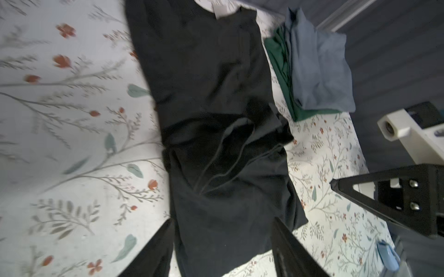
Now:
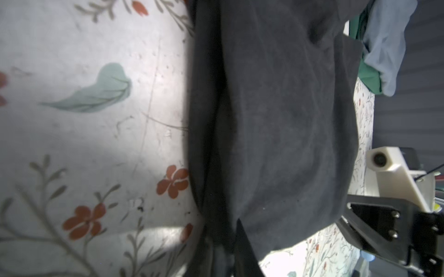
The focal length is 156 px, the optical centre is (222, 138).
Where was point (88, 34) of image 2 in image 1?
[119, 230]
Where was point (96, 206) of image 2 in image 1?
out of view
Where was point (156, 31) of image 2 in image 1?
[141, 210]
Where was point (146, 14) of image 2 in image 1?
[136, 207]
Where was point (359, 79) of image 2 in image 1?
[310, 116]
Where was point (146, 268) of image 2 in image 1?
out of view
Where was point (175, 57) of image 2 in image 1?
[151, 215]
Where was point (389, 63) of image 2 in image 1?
[330, 97]
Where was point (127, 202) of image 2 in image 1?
out of view
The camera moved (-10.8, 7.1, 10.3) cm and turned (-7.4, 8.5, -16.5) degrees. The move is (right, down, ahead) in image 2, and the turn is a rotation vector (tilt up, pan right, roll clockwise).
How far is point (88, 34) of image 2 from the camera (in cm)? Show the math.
In image 1: (119, 230)
Lens distortion: small, but non-square pixels can throw off triangulation
Depth ≈ 5.9 cm
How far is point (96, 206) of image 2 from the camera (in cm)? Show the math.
In image 1: out of view, so can't triangulate
Depth ≈ 6.3 cm
